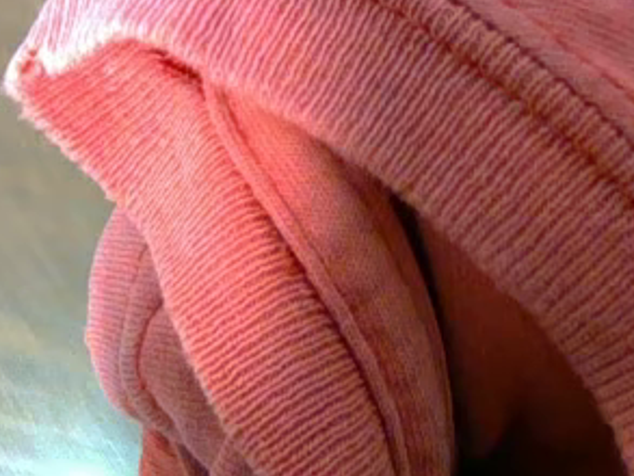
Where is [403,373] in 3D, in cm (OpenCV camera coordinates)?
(0.9, 1.4, 7.3)

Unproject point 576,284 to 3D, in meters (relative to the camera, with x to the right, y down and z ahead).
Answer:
(0.025, 0.004, 0.065)

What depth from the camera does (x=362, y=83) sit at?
0.07m

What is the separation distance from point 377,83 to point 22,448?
8.6 centimetres

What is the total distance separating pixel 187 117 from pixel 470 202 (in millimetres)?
32

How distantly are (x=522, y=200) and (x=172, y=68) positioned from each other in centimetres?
4.0

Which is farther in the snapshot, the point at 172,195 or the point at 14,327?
the point at 14,327

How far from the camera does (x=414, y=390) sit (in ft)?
0.24

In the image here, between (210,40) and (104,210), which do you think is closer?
(210,40)

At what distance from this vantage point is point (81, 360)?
11.8 centimetres

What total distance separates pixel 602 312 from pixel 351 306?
0.082ft

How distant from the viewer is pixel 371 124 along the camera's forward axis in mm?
70

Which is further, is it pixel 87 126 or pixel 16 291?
pixel 16 291

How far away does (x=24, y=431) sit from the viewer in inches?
4.59

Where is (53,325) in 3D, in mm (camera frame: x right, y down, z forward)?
(-43, 14, 118)

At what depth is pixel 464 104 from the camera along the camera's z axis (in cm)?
6.8

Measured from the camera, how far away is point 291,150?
75 mm

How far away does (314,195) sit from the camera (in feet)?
0.24

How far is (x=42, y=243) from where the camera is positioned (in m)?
0.12

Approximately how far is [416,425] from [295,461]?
1.3 centimetres
